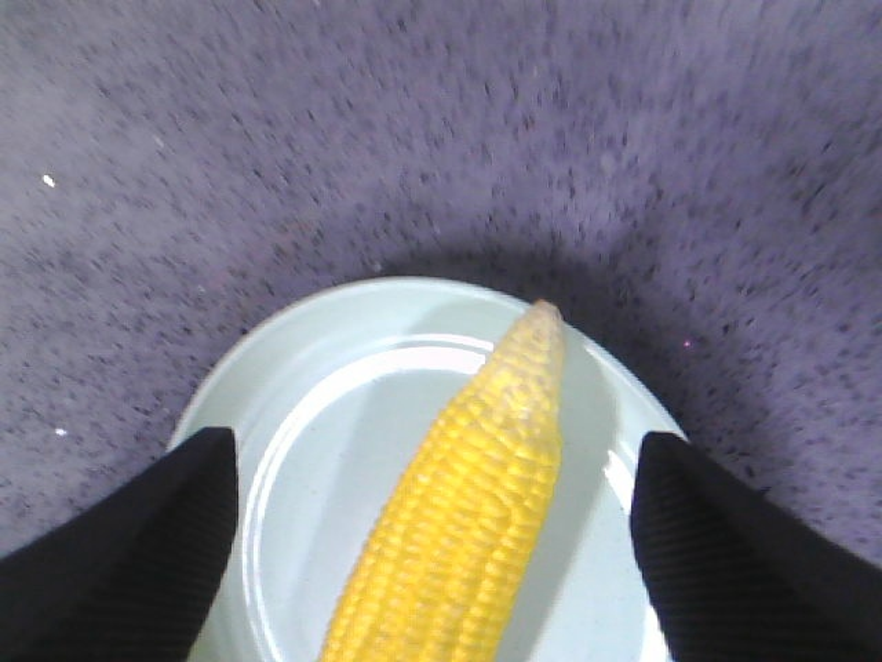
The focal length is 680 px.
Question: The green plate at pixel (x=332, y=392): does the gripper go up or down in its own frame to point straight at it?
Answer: Down

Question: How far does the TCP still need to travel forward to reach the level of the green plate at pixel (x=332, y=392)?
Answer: 109 mm

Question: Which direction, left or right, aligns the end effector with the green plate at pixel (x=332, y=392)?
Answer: Left

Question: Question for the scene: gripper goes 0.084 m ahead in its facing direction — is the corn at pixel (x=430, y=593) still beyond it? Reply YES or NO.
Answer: NO

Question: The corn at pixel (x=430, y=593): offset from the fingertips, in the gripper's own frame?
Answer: Left 3 mm, down 60 mm and forward 37 mm

